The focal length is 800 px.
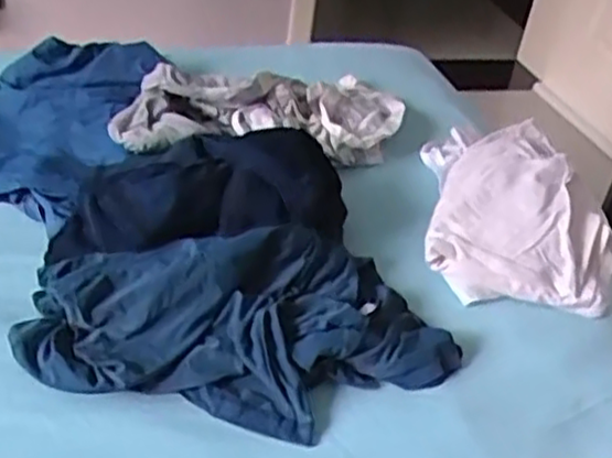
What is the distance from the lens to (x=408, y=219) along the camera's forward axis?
84.3 centimetres

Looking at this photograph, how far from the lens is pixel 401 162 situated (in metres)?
0.941

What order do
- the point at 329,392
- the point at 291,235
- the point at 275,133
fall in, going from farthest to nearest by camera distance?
the point at 275,133 → the point at 291,235 → the point at 329,392

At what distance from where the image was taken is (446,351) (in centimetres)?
65.3

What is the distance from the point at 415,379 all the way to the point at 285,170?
0.225 metres

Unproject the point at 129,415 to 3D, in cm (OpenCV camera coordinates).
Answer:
(-12.9, 13.7, 58.8)

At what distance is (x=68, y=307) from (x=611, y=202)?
3.615ft

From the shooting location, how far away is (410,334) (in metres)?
0.651

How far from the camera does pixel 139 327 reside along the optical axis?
0.625 meters

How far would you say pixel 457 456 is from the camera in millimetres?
599

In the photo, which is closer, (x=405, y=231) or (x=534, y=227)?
(x=534, y=227)

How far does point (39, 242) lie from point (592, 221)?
0.511 metres

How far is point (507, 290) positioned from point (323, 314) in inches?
7.66

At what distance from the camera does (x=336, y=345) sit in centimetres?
61.9

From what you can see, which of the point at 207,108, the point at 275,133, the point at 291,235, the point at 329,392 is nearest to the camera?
the point at 329,392

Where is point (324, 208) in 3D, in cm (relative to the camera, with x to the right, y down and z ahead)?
(1.7, -1.8, 72.7)

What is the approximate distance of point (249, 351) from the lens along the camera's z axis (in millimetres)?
615

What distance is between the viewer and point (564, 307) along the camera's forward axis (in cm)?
71.8

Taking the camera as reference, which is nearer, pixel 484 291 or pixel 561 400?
pixel 561 400

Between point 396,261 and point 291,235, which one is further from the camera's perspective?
point 396,261

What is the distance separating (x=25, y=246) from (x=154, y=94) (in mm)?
223

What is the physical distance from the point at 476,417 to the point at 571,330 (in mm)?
140

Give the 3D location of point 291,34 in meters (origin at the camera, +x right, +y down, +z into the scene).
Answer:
(-0.040, -0.537, 2.220)
